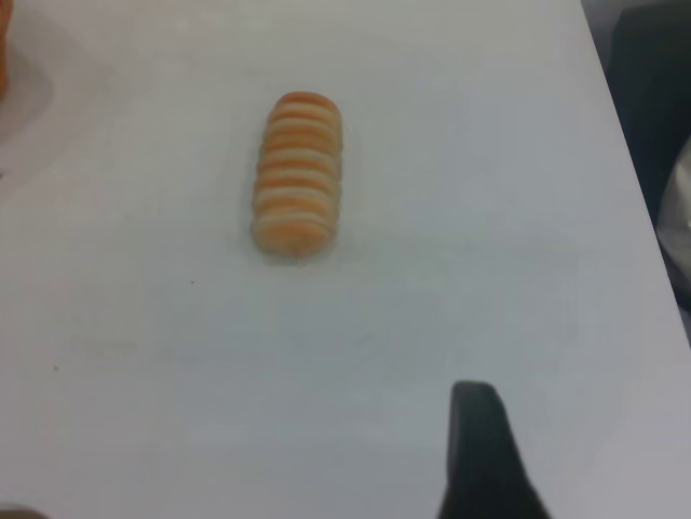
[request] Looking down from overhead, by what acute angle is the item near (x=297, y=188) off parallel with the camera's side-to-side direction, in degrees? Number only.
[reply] 86
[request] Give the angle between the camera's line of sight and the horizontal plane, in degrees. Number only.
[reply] 58
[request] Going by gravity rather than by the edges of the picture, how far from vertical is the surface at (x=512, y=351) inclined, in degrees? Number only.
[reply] 90
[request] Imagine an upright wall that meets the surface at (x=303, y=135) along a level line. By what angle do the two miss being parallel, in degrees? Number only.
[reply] 88
